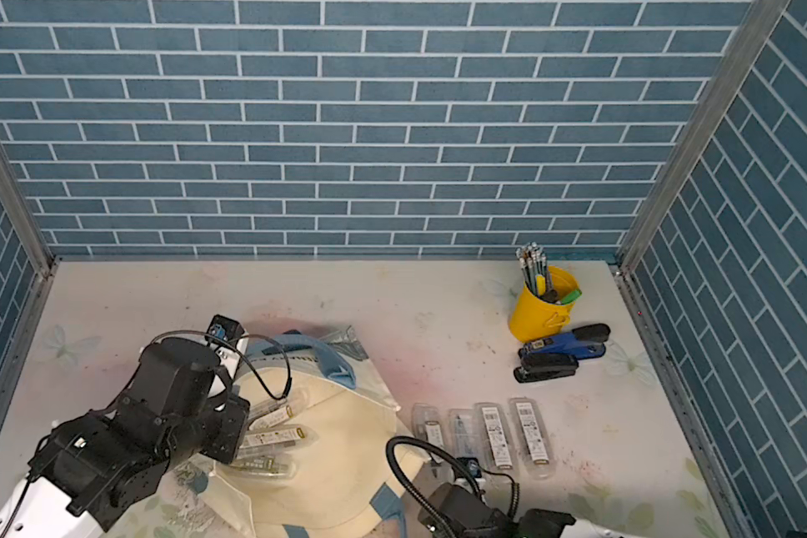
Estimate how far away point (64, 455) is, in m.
0.487
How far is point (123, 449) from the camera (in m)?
0.491
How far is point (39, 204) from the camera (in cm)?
118.4
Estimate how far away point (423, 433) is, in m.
0.978
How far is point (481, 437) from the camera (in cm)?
97.9
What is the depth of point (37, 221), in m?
1.211
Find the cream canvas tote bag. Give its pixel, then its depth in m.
(358, 470), 0.923 m
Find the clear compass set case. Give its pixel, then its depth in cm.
(427, 420), 99.3 cm
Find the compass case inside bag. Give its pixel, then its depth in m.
(256, 439), 0.933 m
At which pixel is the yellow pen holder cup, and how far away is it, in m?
(533, 319), 1.046 m
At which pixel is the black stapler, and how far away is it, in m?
(534, 365), 1.035 m
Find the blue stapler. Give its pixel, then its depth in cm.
(590, 339), 107.6 cm
